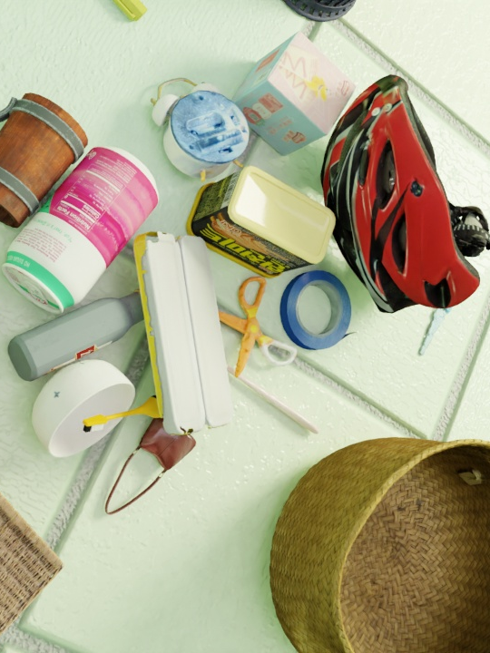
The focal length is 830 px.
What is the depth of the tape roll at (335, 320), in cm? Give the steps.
Edges: (315, 269), (315, 350)
Real size ≈ 9.5 cm
Size in the image = 350 − 269 = 81 px
Distance = focal length × real size / size in the image = 830 × 9.5 / 81 = 97.3 cm
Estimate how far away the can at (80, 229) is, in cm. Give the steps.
Edges: (135, 157), (24, 296)
Real size ≈ 17.9 cm
Size in the image = √((135 − 24)² + (296 − 157)²) = 178 px
Distance = focal length × real size / size in the image = 830 × 17.9 / 178 = 83.5 cm
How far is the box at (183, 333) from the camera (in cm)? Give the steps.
Edges: (168, 233), (199, 432)
Real size ≈ 20.9 cm
Size in the image = √((199 − 168)² + (432 − 233)²) = 201 px
Distance = focal length × real size / size in the image = 830 × 20.9 / 201 = 86.3 cm
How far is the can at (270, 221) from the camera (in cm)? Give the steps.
Edges: (198, 191), (325, 255)
Real size ≈ 15.6 cm
Size in the image = √((325 − 198)² + (255 − 191)²) = 142 px
Distance = focal length × real size / size in the image = 830 × 15.6 / 142 = 91.2 cm
